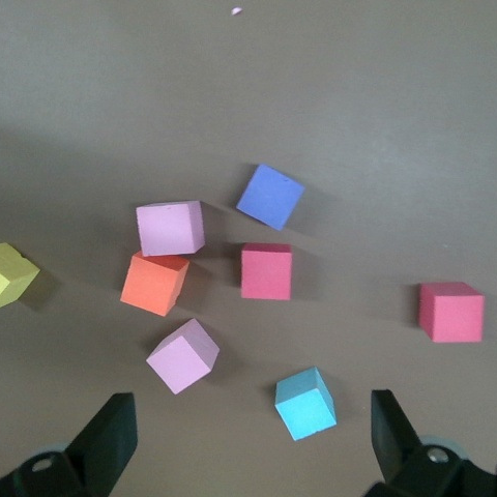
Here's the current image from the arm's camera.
Prompt: The purple block seen at <171, 230> would end up on which side, left or right, if the picture were turned through 360°?
Response: Left

Prompt: Between the orange block seen at <155, 276> and the pink block seen at <449, 305>, which has the smaller pixel column number, counting from the image's left edge: the pink block seen at <449, 305> or the orange block seen at <155, 276>?
Response: The orange block

Prompt: After mirroring the image left-to-right, is the purple block seen at <171, 230> on the left or right side?
Response: Right

Prompt: Is the list [the orange block seen at <155, 276>, the pink block seen at <449, 305>] already sorted by image x from largest to smallest, with x growing rightward?
Response: No

